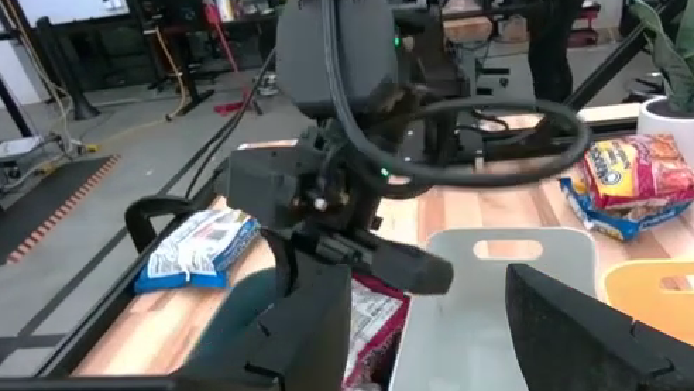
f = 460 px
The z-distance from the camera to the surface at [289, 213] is 25.8 centimeters.
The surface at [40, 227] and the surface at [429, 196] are 294.5 centimeters apart.
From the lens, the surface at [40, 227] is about 285.2 centimeters away.
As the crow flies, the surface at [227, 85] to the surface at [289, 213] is 488.4 centimeters.
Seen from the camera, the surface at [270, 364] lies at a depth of 6.1 centimeters.
